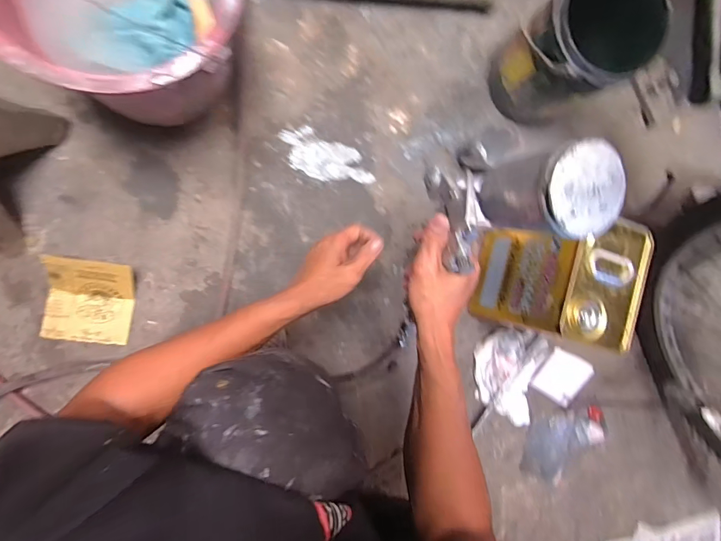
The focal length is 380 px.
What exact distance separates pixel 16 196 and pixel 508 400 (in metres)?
0.88

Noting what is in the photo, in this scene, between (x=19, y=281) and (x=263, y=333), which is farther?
(x=19, y=281)

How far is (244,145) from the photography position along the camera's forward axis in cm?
61.8

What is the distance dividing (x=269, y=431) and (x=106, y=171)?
0.53 m

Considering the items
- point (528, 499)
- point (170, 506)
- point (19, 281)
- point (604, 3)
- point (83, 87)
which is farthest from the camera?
point (528, 499)

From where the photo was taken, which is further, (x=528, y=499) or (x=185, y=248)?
(x=528, y=499)

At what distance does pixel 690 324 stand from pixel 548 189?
30.66 inches

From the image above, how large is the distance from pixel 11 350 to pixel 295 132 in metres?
0.54

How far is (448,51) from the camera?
692 millimetres

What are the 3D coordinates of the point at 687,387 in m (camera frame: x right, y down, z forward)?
(0.649, 0.232, 0.754)

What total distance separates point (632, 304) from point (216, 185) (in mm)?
633

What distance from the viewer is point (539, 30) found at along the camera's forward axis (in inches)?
22.07

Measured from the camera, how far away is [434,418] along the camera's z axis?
0.39 m

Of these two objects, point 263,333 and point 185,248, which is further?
point 185,248

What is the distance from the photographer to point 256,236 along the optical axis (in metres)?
0.64

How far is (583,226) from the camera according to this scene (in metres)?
0.32

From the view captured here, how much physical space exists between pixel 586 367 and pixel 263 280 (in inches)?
25.42

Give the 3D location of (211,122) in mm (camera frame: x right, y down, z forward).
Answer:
(-241, -240, 614)

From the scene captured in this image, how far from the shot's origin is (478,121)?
2.296 feet

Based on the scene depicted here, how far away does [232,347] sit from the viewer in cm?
39.3

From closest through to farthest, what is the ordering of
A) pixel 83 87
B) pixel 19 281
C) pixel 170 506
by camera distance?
1. pixel 170 506
2. pixel 83 87
3. pixel 19 281

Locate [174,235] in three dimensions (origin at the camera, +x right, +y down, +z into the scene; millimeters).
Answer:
(-297, -55, 607)

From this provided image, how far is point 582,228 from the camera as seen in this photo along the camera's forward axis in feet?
1.04
